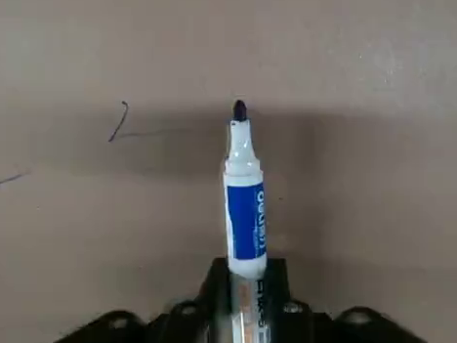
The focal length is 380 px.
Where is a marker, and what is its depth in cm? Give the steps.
Position in the image: (244, 194)
Endpoints: (239, 100), (248, 277)
Size in pixels = sqrt((248 - 239)^2 + (277 - 100)^2) = 177 px
Actual size: about 6.5 cm
Depth = focal length * actual size / size in pixels = 380 * 6.5 / 177 = 14.0 cm
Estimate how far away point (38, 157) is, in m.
0.18
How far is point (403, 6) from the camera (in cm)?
15.7
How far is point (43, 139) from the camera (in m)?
0.18
